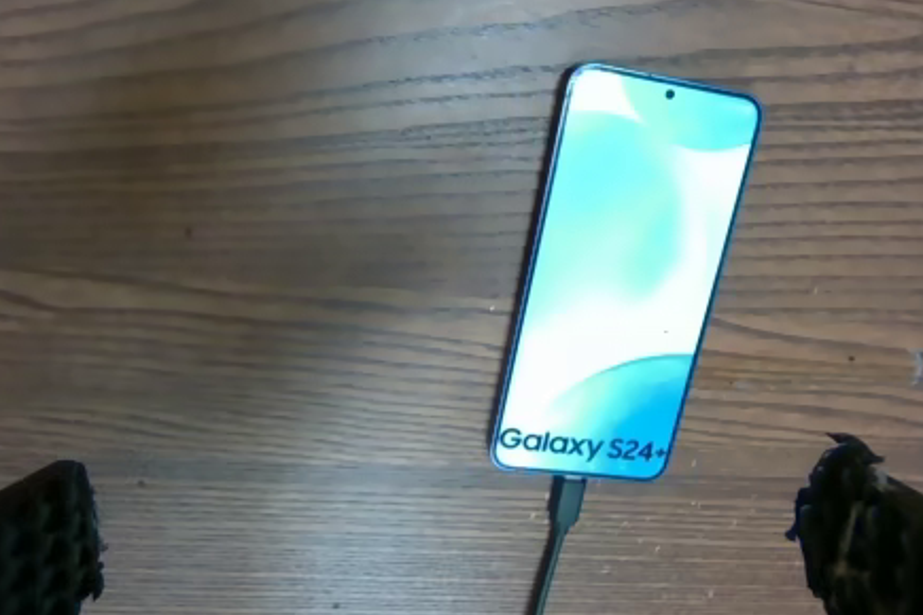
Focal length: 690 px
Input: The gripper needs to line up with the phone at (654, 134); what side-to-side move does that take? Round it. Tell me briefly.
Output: 8 cm to the right or so.
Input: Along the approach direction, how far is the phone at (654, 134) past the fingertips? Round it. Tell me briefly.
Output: 17 cm.
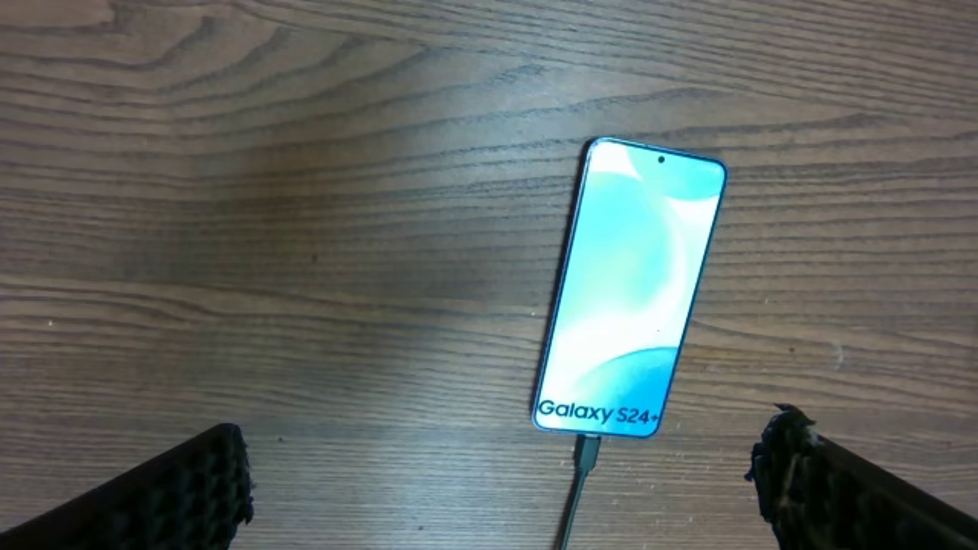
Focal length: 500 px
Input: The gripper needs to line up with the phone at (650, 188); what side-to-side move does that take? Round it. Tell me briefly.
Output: 8 cm to the right or so.
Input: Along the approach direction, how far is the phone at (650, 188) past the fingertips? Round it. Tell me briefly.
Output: 17 cm.
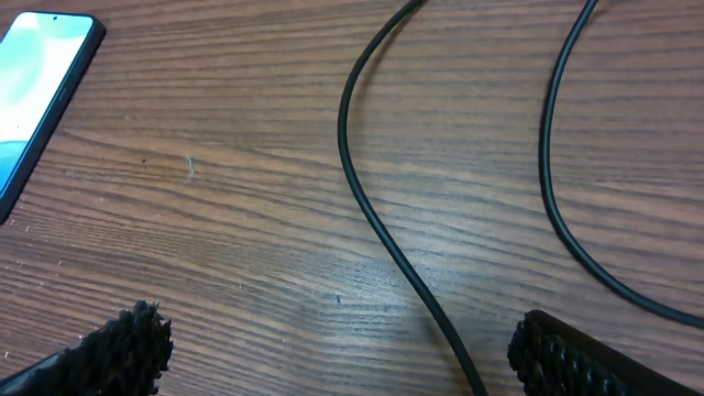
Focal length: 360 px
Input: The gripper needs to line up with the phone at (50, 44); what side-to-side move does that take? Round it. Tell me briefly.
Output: 21 cm to the left or so.
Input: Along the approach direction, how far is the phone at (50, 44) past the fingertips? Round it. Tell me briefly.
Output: 20 cm.
